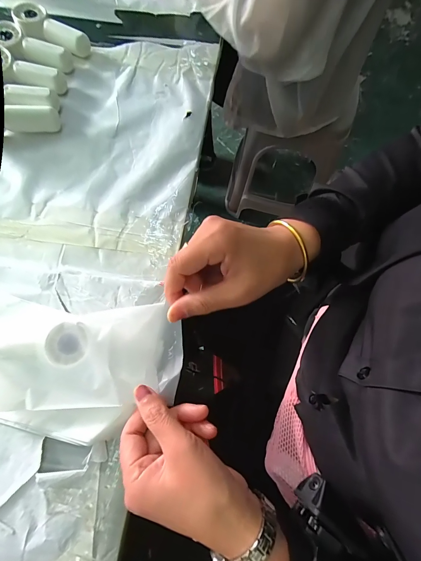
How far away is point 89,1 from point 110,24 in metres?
0.067

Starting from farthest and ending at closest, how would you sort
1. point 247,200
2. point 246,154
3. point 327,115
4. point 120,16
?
point 247,200
point 246,154
point 327,115
point 120,16

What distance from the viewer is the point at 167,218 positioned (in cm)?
36.8

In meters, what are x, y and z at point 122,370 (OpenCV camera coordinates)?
(-0.083, 0.085, 0.274)

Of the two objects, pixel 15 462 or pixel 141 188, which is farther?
pixel 141 188

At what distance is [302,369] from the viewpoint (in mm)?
323

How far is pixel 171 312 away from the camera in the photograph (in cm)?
24.9

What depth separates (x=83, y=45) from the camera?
43.2 cm

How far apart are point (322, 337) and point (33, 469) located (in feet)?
1.036

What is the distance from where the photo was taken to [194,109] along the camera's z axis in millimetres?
416

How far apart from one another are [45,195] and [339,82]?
24.47 inches

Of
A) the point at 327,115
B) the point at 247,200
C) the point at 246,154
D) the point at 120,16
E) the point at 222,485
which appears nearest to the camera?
the point at 222,485

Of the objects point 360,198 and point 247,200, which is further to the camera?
point 247,200

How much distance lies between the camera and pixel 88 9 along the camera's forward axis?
484mm

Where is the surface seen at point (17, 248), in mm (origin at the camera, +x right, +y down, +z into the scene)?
(-229, -38, 347)

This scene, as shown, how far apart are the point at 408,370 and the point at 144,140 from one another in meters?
0.397

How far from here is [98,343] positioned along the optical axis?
27.9 centimetres

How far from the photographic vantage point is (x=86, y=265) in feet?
1.123

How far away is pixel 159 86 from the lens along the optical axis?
17.12 inches

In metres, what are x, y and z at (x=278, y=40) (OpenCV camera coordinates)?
(0.101, -0.357, 0.434)

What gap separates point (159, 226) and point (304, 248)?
0.592 ft

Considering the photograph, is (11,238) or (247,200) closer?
(11,238)

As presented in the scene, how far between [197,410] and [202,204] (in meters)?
0.988
